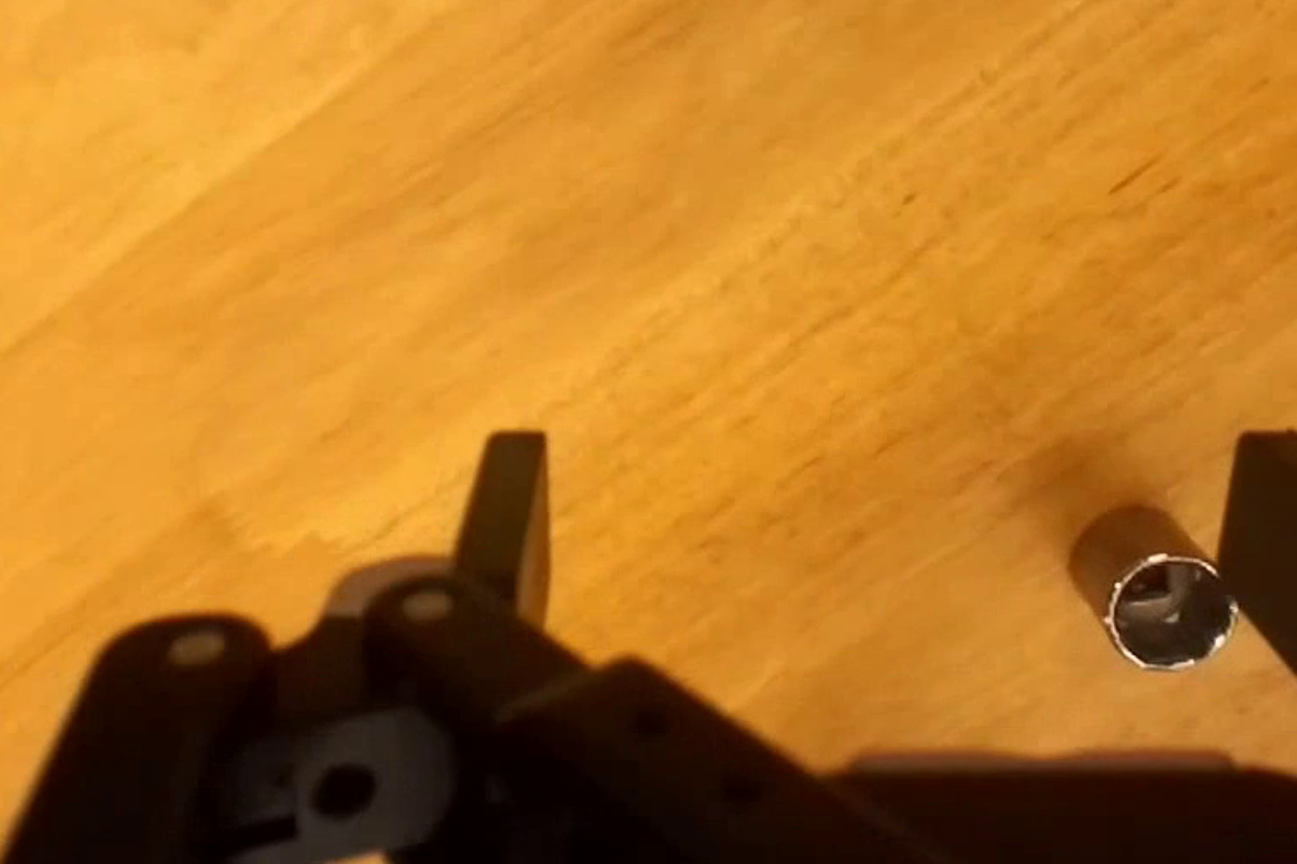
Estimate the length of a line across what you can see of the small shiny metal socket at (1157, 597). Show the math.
Physical span ≈ 3.6 cm
Opposite edges: (1105, 514), (1198, 661)
Apparent span = √((1198 - 1105)² + (661 - 514)²) = 174 px
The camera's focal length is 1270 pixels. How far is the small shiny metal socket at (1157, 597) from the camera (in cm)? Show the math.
Depth = focal length × physical span / apparent span = 1270 × 3.6 / 174 = 26.3 cm
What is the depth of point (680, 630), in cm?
29.9
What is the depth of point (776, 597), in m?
0.30
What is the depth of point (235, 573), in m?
0.30
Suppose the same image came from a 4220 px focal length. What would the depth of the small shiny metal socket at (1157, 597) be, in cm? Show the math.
Depth = focal length × physical span / apparent span = 4220 × 3.6 / 174 = 87.3 cm
